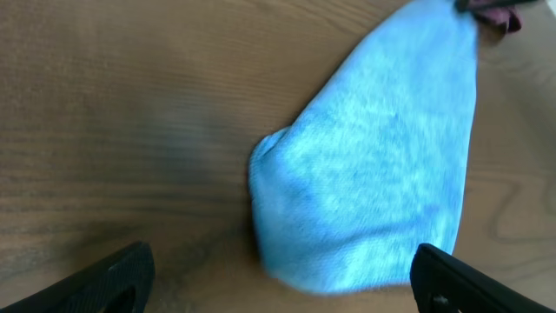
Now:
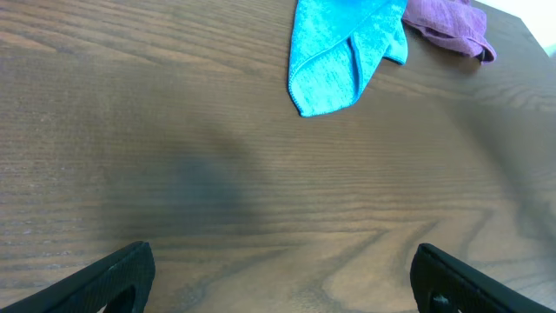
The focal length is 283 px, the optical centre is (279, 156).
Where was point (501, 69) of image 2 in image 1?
[524, 42]
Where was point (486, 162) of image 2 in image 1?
[512, 134]
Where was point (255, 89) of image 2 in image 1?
[270, 27]
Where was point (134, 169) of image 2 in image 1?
[122, 100]
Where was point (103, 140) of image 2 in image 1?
[84, 62]
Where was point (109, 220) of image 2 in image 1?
[88, 158]
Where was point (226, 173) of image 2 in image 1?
[235, 116]
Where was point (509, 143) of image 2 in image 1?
[534, 117]
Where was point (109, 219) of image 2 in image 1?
[89, 157]
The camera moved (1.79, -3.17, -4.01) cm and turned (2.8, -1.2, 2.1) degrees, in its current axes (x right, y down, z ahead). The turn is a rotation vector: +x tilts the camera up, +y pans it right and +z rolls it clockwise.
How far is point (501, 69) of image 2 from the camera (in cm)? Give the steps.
In image 1: (524, 42)
Lens distortion: small
Corrected for the turn = (524, 42) rotated by (-2.8, 1.2, -2.1) degrees = (526, 47)
Disparity in x = 526 - 501 = 25 px
Pixels from centre = 526 - 279 = 247 px
Depth = (focal length * move right - pixels from centre * move ahead) / disparity = (283 * 1.79 - 247 * (-4.01)) / 25 = (506.57 - (-990.47)) / 25 = 1497.04 / 25 = 59.9 cm
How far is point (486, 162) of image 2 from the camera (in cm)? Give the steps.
In image 1: (512, 134)
Lens distortion: small
Corrected for the turn = (512, 134) rotated by (-2.8, 1.2, -2.1) degrees = (521, 139)
Disparity in x = 521 - 486 = 35 px
Pixels from centre = 521 - 279 = 242 px
Depth = (focal length * move right - pixels from centre * move ahead) / disparity = (283 * 1.79 - 242 * (-4.01)) / 35 = (506.57 - (-970.42)) / 35 = 1476.99 / 35 = 42.2 cm
